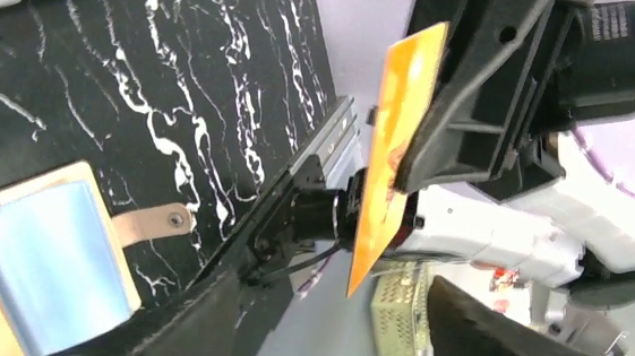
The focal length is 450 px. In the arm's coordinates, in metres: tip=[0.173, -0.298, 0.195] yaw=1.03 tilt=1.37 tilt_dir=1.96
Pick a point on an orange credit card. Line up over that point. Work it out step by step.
Orange credit card: at (414, 57)
Where the gripper would land: left of the picture
Offset right in the picture ≈ -0.009 m, after correcting for the viewing angle (in raw pixels, the point is right of the landing spot)
Offset up in the picture ≈ 0.068 m
Picture right, in the arm's axes = (cos(yaw), sin(yaw)) = (cos(1.03), sin(1.03)) = (0.515, 0.857)
Picture up, in the arm's axes = (-sin(yaw), cos(yaw)) = (-0.857, 0.515)
Move = offset right × picture right + offset up × picture up = -0.009 × (0.515, 0.857) + 0.068 × (-0.857, 0.515) = (-0.063, 0.027) m
Goal = tip + move = (0.173, -0.298) + (-0.063, 0.027) = (0.110, -0.271) m
Length of the move = √((-0.063)² + 0.027²) = 0.069 m
Lined up before the move (within 0.02 m)? 0.069 ≥ 0.02, so no
